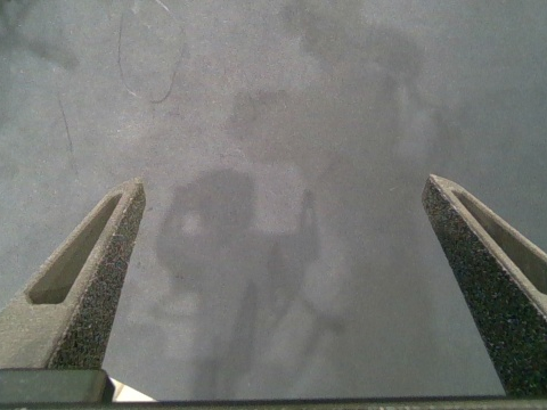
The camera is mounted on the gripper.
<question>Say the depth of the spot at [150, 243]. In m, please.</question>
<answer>0.29 metres</answer>
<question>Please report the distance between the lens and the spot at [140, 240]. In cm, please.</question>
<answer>29 centimetres</answer>
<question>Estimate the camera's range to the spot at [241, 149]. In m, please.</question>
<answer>0.30 metres</answer>
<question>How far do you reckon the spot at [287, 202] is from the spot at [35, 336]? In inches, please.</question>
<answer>10 inches</answer>
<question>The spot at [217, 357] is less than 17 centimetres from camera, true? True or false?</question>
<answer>False</answer>
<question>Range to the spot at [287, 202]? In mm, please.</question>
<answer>306 millimetres</answer>
